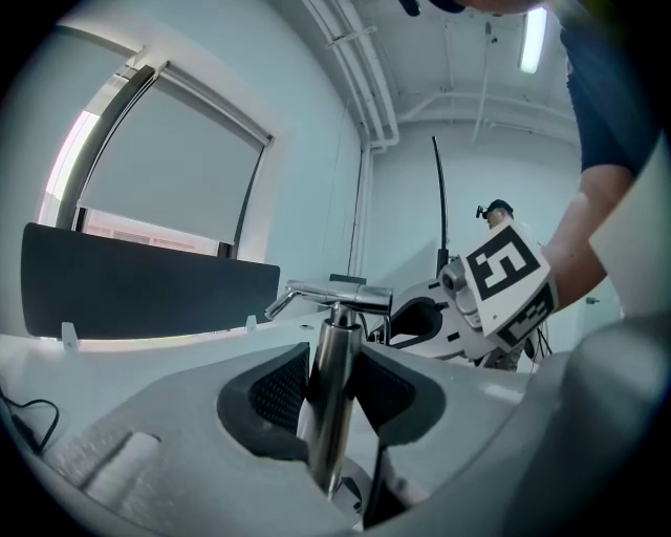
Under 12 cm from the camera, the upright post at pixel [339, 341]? Yep.
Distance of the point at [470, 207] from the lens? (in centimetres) Its depth is about 141.3 cm.
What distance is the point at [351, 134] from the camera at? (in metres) 1.417 m from the camera.
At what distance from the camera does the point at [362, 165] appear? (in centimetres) Roughly 169.5 cm.
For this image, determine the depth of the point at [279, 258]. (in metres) I'd estimate 0.740 m.
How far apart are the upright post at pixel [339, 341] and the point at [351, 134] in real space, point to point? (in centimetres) 200.3 cm or so.
